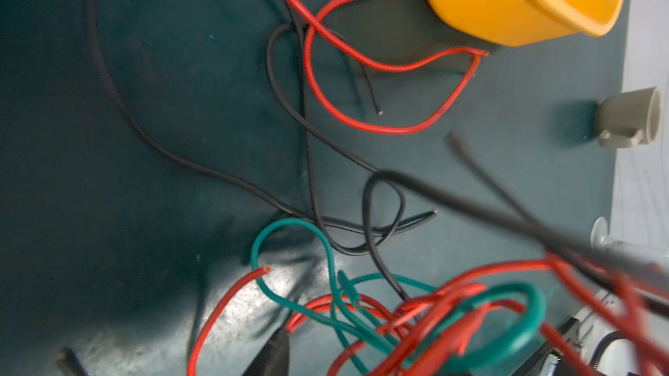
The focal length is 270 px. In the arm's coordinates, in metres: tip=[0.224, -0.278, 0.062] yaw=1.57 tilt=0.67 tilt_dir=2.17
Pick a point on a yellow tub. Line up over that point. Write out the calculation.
Yellow tub: at (512, 5)
Spot straight below the gripper: (308, 305)
Offset right in the image ≈ 0.107 m
Offset up in the image ≈ 0.140 m
Image right, in the arm's axes = (cos(yaw), sin(yaw)) = (cos(1.57), sin(1.57)) = (0.001, 1.000)
Image up, in the arm's axes = (-sin(yaw), cos(yaw)) = (-1.000, 0.001)
Move = offset right · image right + offset up · image up = 0.107 · (0.001, 1.000) + 0.140 · (-1.000, 0.001) = (-0.140, 0.107) m
Goal = tip + move = (0.224, -0.278) + (-0.140, 0.107) = (0.084, -0.171) m
Distance to move = √((-0.140)² + 0.107²) = 0.176 m
Lined up already (within 0.02 m)? 0.176 ≥ 0.02, so no
